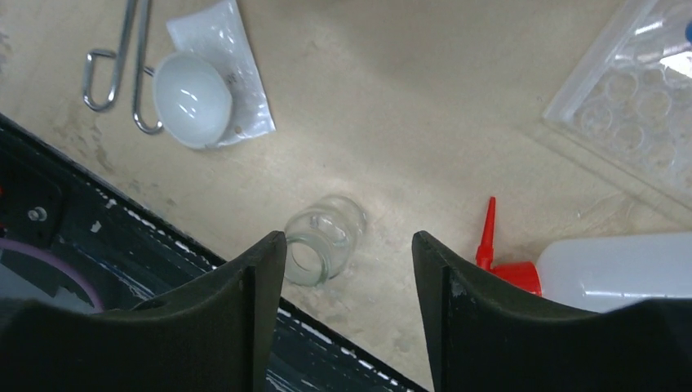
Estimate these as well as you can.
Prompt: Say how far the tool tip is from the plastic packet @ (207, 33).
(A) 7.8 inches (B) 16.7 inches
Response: (A) 7.8 inches

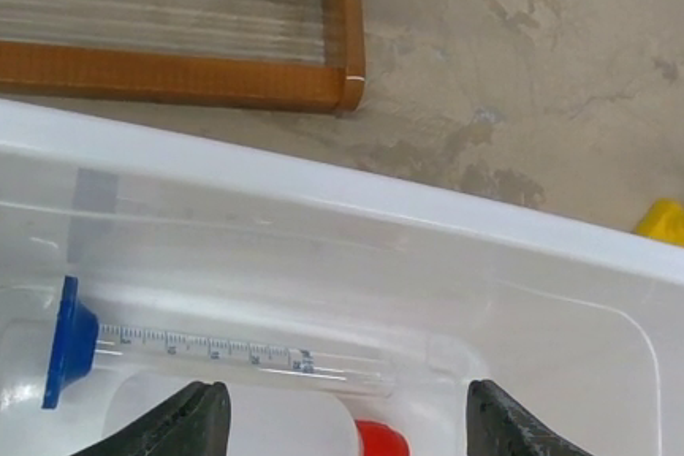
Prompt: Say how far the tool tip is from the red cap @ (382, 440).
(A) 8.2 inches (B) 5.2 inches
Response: (A) 8.2 inches

